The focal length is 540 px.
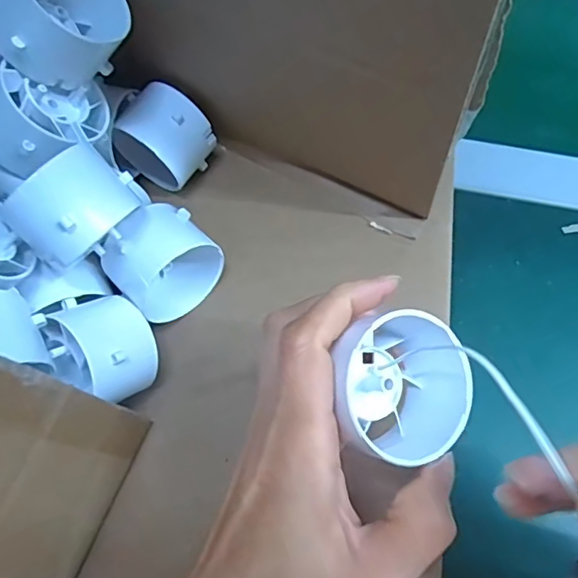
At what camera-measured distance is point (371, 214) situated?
288mm

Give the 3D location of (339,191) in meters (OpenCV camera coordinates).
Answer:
(0.028, -0.054, 0.296)

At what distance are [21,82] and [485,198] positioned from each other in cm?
26.5

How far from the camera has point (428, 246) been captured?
0.908 feet

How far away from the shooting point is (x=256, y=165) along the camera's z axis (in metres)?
0.314

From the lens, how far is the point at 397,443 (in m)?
0.196

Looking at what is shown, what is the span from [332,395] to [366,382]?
32 mm

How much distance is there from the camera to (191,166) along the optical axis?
29.4cm

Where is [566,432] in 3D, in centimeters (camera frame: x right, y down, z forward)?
(15.1, 7.8, 29.1)

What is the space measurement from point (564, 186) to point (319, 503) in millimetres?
281

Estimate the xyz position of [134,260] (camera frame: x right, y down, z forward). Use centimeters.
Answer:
(-7.1, -1.3, 24.4)

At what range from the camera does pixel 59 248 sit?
22.2 centimetres

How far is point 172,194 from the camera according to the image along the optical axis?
12.56 inches

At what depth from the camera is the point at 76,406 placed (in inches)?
7.52

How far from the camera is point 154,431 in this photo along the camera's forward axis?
0.855 ft

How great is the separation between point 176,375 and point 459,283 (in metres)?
0.173

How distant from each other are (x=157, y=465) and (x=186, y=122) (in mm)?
175

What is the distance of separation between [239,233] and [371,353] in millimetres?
127

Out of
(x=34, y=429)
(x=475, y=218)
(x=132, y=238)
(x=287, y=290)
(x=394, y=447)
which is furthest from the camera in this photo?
(x=475, y=218)

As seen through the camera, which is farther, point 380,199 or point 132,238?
point 380,199

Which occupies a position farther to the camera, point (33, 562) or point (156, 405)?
point (156, 405)

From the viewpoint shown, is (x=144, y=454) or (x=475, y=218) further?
(x=475, y=218)

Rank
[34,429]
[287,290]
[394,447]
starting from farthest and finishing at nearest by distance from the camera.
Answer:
[287,290], [394,447], [34,429]
